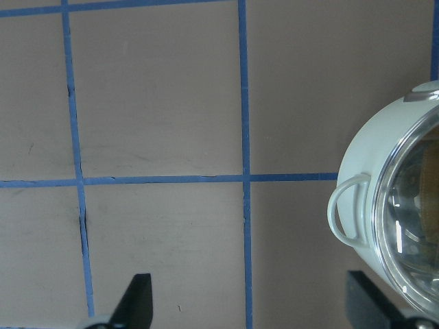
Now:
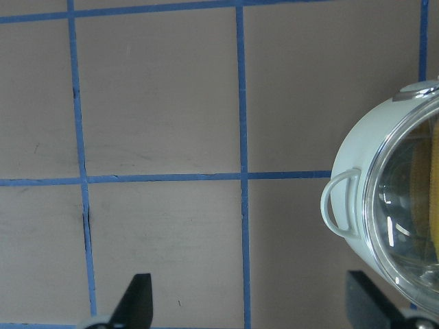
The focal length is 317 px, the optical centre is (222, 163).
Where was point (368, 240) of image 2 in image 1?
[377, 248]
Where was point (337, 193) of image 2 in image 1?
[344, 200]
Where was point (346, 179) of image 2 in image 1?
[354, 185]
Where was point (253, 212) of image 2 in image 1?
[255, 215]
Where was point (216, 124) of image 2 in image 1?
[217, 124]
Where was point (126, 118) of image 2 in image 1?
[123, 118]
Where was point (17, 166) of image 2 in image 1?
[11, 167]
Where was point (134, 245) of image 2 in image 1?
[132, 249]
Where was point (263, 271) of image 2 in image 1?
[266, 276]
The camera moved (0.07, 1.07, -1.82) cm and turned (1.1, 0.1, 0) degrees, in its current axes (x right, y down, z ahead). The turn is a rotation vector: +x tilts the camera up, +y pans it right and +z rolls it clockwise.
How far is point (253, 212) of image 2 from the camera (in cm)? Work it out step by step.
In image 1: (255, 215)
Lens distortion: small
With the camera's turn undone = (255, 215) rotated by (-1.1, -0.1, 0) degrees = (255, 221)
Shift in y = 221 − 212 = 9 px, too small to triangulate
Depth ≈ 46.1 cm
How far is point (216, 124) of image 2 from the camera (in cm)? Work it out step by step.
In image 1: (217, 124)
Lens distortion: small
With the camera's turn undone = (217, 124) rotated by (-1.1, -0.1, 0) degrees = (216, 130)
Shift in y = 130 − 124 = 6 px, too small to triangulate
Depth ≈ 45.1 cm
